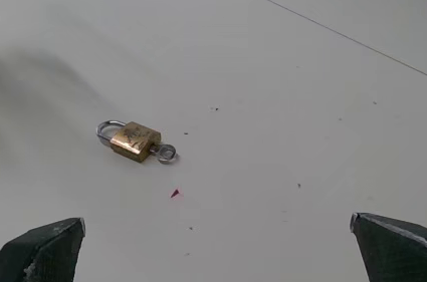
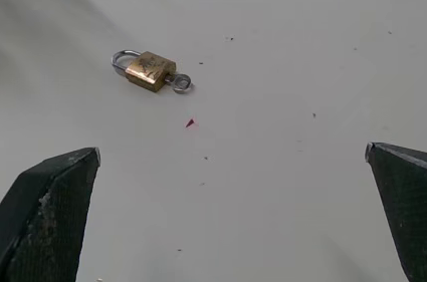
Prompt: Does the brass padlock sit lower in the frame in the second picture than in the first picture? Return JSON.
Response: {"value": "no"}

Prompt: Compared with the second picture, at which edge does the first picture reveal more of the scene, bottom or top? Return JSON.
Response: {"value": "top"}

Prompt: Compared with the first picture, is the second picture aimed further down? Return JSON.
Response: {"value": "yes"}

